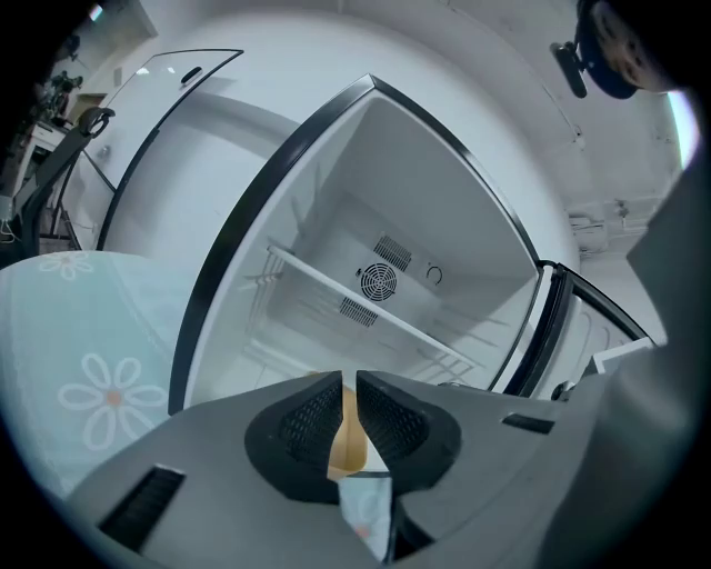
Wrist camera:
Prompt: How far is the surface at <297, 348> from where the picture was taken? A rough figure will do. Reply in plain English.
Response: The surface at <297, 348> has a depth from the camera of 34 cm.

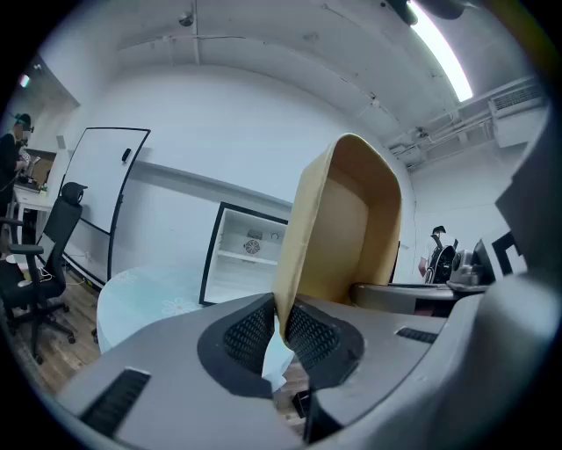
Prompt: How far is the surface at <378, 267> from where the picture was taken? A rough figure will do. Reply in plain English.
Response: The surface at <378, 267> has a depth from the camera of 13 cm.

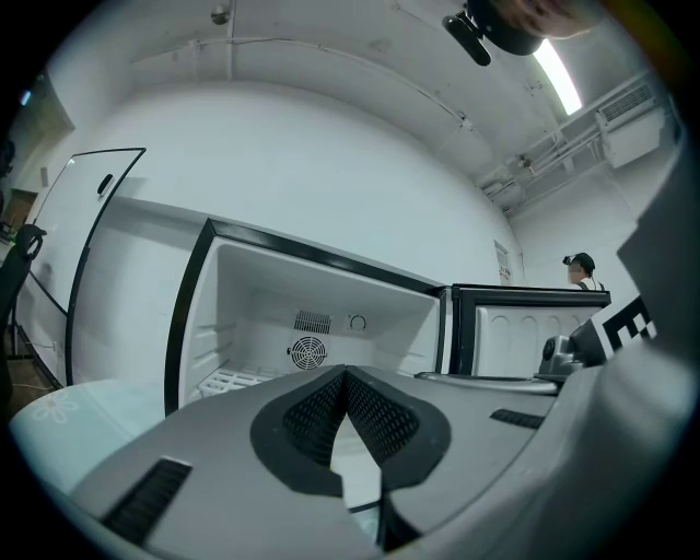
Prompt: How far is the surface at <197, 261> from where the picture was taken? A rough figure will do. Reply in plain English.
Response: The surface at <197, 261> has a depth from the camera of 15 cm.

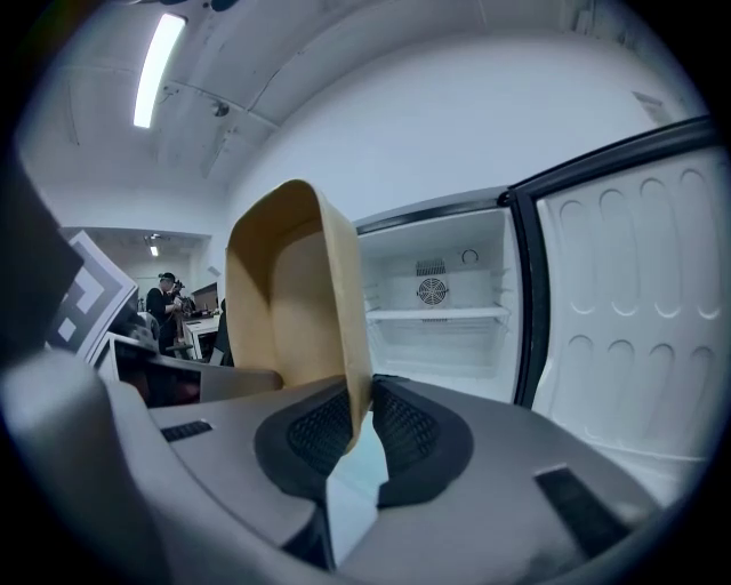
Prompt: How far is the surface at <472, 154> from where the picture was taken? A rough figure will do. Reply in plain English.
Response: The surface at <472, 154> has a depth from the camera of 62 cm.

